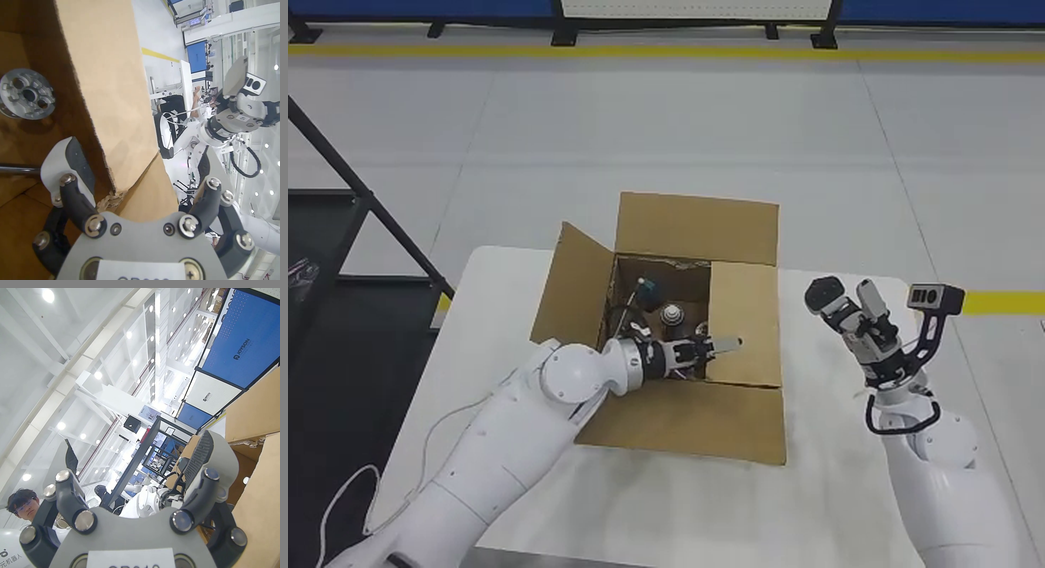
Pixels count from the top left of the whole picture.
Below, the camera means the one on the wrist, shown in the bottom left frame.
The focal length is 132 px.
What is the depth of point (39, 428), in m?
3.558
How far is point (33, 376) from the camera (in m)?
3.630
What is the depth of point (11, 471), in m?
3.332
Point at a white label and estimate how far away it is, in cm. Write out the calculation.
Pixel: (133, 559)
Edge pixels: (87, 558), (174, 558)
Size in the image = 174 - 87 = 87 px
Actual size ~ 3.4 cm
Depth = focal length * actual size / size in the image = 132 * 3.4 / 87 = 5.2 cm
